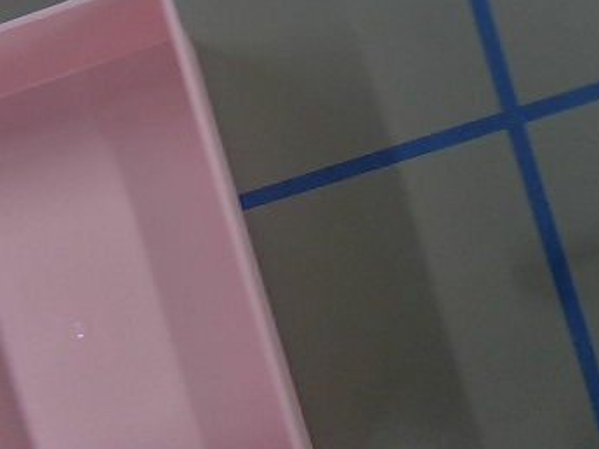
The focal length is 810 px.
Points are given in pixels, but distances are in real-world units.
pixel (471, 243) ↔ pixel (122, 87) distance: 8.8 in
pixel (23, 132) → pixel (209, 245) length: 5.2 in
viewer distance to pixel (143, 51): 18.6 in
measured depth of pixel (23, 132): 18.9 in
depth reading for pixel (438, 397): 18.8 in
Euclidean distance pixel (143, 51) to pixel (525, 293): 10.4 in
